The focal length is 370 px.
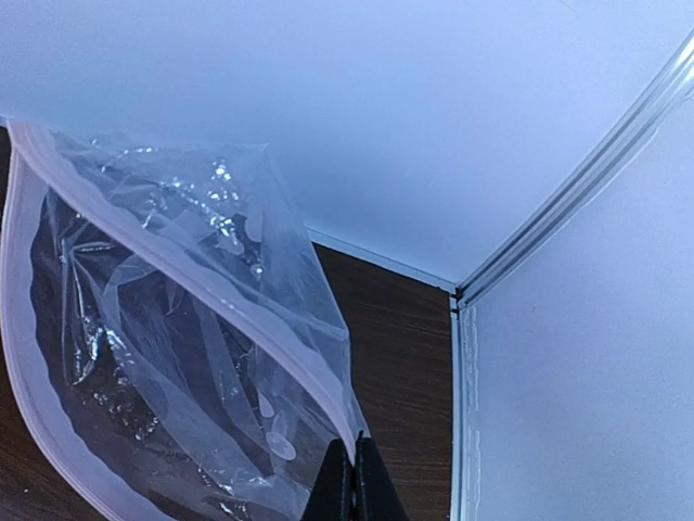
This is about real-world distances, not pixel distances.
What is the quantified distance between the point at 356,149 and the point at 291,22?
17.7cm

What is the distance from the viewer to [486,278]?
561 millimetres

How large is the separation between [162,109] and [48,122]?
0.243 meters

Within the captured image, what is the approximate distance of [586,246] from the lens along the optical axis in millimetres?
399

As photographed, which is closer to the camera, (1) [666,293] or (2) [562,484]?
(1) [666,293]

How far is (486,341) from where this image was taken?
1.720ft

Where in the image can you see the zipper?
(229, 306)

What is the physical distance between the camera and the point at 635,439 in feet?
0.797

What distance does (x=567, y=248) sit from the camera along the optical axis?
0.429 metres

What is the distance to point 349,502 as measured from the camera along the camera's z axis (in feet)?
0.226

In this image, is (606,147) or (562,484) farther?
(606,147)

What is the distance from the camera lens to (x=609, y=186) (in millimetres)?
382

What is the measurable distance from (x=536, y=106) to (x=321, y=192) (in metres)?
0.304

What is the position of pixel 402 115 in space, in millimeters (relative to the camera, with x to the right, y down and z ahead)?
(59, -168, 409)

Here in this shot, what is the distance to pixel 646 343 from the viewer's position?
0.275 meters

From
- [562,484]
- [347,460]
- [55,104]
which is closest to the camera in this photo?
[347,460]

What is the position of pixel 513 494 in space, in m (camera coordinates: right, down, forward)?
(0.191, 0.281, 0.347)

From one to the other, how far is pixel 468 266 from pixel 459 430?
0.262 meters
